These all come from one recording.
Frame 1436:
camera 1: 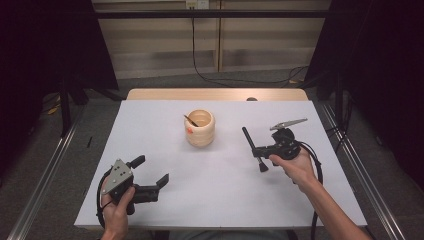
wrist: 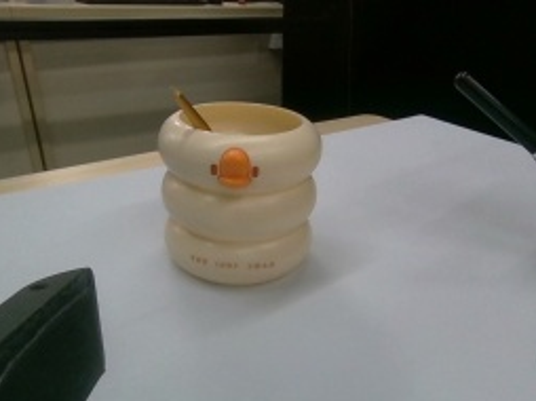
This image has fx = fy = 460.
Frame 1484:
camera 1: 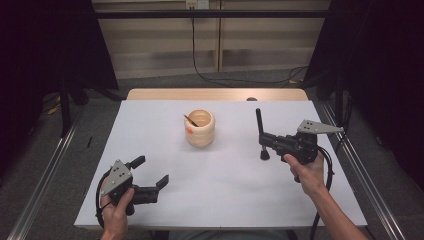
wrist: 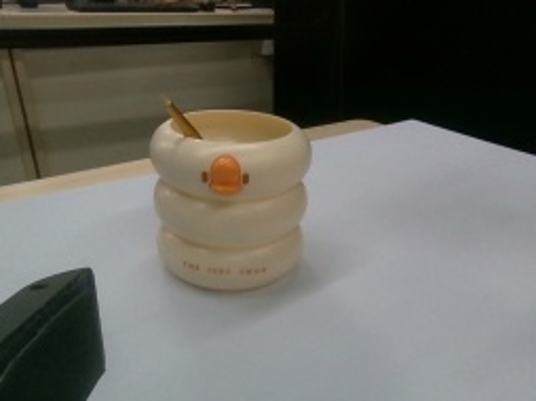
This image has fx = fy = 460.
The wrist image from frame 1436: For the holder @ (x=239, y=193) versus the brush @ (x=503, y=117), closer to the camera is the holder.
